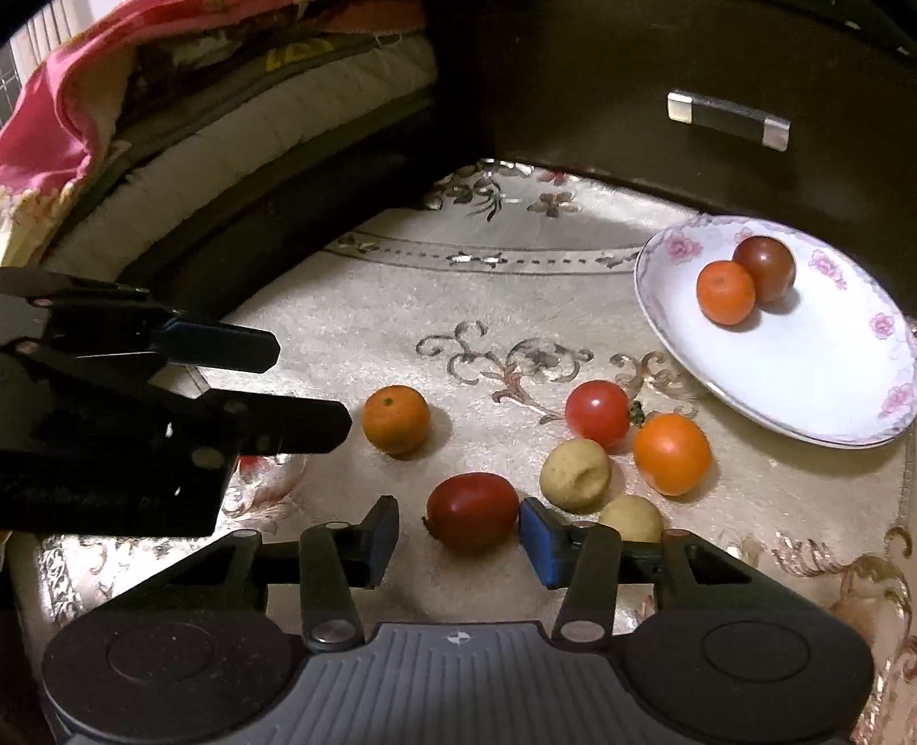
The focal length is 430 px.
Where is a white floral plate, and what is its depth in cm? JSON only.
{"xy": [823, 368], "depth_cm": 16.8}
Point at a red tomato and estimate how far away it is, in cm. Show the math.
Position in the image: (596, 412)
Opposite edges: (568, 397), (629, 424)
Span in the image = √((629 - 568)² + (424 - 397)²) = 67 px
Physical span ≈ 2.8 cm
Depth = focal length · physical span / span in the image = 430 · 2.8 / 67 = 18.0 cm
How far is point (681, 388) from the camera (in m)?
0.190
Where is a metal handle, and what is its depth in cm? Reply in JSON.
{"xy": [756, 125], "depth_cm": 18.2}
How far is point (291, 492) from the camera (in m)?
0.188
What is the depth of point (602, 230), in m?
0.283
